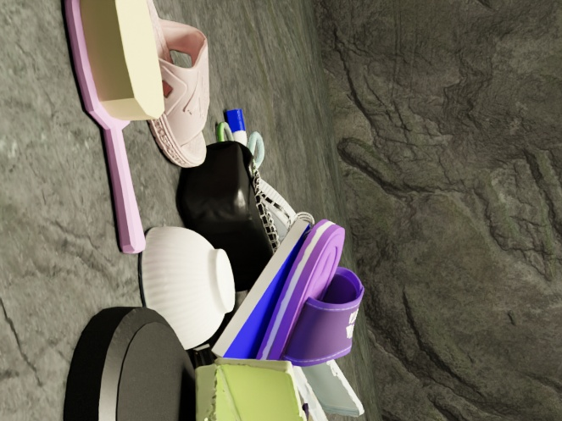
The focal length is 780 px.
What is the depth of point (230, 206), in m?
0.822
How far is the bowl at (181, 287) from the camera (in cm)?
72.0
